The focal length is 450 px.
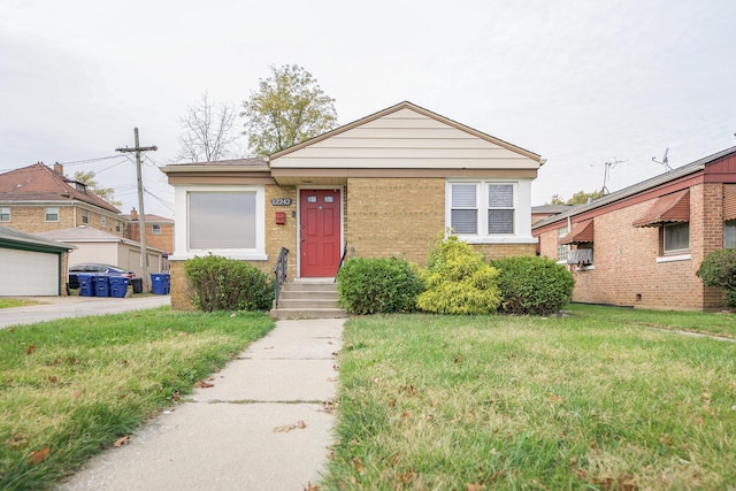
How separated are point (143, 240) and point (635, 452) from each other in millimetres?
27027

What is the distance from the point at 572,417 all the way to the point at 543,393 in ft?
1.66

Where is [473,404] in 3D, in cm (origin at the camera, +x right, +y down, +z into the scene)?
(70, 105, 298)

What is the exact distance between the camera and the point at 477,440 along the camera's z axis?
7.75 ft

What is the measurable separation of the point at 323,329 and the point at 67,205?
103 ft

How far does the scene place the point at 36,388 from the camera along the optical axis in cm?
335

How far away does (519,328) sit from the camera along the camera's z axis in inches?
271

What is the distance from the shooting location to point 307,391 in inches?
145

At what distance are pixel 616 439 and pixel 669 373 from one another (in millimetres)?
1868

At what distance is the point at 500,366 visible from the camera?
412cm

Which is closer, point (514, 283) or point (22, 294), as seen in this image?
point (514, 283)

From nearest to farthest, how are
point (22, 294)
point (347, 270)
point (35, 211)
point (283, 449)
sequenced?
point (283, 449) < point (347, 270) < point (22, 294) < point (35, 211)

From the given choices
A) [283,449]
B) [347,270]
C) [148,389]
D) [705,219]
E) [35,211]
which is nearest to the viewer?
[283,449]

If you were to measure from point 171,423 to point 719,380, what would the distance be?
4.13 metres

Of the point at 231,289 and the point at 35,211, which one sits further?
the point at 35,211

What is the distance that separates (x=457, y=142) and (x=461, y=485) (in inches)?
394

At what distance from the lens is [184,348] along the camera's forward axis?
4918 mm

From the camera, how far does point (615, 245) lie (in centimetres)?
1545

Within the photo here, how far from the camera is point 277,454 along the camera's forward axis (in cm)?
241

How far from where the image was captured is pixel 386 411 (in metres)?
2.86

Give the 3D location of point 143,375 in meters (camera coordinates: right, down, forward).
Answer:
(-1.87, 1.08, 3.72)

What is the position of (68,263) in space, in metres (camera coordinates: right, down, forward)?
(-18.28, 1.12, 27.39)

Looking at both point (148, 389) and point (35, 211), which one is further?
point (35, 211)
